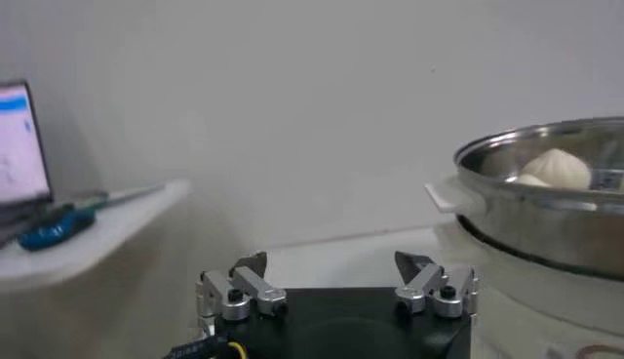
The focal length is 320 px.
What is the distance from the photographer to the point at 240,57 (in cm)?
63.1

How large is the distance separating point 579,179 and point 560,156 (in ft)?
0.111

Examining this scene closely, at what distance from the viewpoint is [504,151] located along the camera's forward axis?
0.435 m

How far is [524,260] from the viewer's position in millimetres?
285

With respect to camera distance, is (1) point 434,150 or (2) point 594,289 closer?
(2) point 594,289

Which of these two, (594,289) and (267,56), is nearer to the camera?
(594,289)

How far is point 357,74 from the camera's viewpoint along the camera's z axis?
621 mm

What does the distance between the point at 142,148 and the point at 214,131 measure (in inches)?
6.79

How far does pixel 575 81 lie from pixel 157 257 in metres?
0.968

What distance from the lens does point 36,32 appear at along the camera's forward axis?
2.125 feet

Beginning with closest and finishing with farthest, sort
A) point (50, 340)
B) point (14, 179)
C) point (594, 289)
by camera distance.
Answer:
point (594, 289) → point (14, 179) → point (50, 340)

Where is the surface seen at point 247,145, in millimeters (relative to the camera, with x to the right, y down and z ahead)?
(-145, -78, 683)

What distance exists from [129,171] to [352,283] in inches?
21.78

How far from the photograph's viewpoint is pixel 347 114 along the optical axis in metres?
0.646

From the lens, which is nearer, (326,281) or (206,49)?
(326,281)

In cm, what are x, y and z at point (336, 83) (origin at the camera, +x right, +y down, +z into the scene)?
(4.3, -19.5, 63.0)

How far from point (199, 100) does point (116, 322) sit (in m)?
0.643

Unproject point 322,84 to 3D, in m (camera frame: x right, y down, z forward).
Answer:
(0.014, -0.194, 0.633)

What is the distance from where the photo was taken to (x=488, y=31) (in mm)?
579

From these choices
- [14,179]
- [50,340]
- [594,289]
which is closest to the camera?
[594,289]

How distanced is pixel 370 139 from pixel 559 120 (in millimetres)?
365

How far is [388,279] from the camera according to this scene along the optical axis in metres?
0.548

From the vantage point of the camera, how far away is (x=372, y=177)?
0.680 meters
